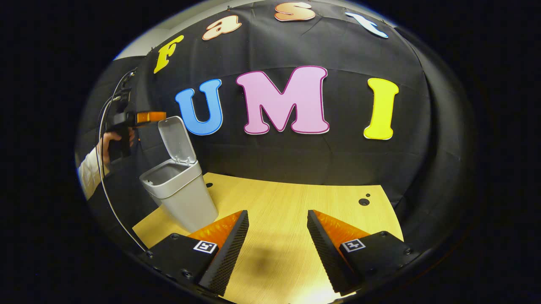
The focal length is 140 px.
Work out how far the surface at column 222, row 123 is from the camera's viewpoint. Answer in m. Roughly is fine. 0.60 metres.
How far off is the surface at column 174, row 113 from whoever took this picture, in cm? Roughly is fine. 58 centimetres.
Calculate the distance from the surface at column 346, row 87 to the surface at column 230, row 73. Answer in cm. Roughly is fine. 48 centimetres.
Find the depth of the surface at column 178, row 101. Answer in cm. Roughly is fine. 57 centimetres.
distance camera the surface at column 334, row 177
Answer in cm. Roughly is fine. 58 centimetres.
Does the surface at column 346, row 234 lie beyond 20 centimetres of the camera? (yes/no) No.
